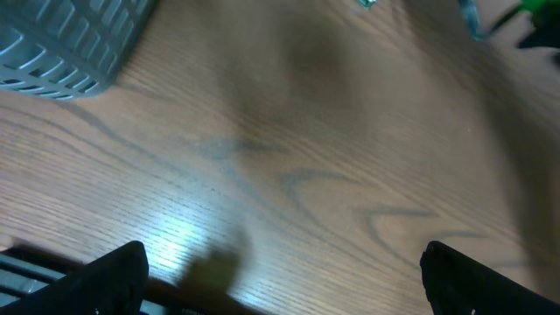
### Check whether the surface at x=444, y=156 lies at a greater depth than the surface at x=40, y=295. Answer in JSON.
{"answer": true}

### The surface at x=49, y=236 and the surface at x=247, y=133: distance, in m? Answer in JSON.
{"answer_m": 0.232}

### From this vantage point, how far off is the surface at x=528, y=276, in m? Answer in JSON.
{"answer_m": 0.410}

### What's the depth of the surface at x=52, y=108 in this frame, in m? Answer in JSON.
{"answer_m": 0.295}

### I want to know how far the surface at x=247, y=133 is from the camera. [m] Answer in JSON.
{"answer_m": 0.336}

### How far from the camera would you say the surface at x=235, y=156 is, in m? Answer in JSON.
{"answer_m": 0.332}

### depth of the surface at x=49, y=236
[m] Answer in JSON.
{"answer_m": 0.290}

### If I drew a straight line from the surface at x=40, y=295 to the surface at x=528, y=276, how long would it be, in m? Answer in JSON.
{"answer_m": 0.559}

